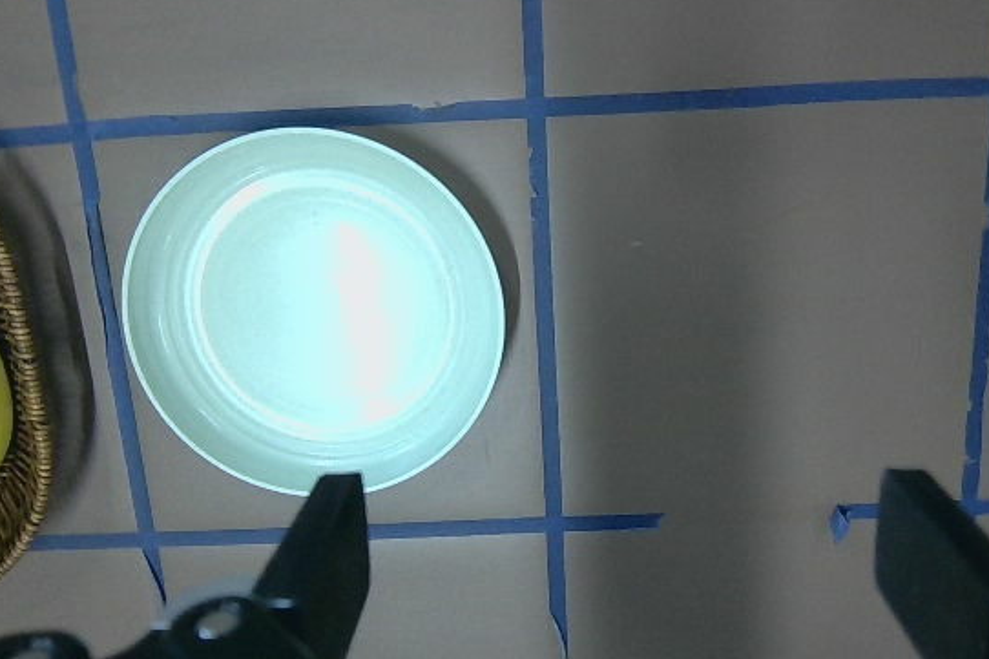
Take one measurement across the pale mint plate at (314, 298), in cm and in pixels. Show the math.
Real size ≈ 19.7 cm
Opposite edges: (125, 322), (500, 297)
Size in the image = √((500 − 125)² + (322 − 297)²) = 376 px
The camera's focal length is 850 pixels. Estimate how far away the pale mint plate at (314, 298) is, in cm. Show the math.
Distance = focal length × real size ÷ size in the image = 850 × 19.7 ÷ 376 = 44.5 cm
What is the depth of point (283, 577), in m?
0.113
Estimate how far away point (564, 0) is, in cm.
42.7
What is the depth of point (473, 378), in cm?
45.5
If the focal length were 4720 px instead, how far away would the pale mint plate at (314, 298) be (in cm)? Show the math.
Distance = focal length × real size ÷ size in the image = 4720 × 19.7 ÷ 376 = 247.3 cm
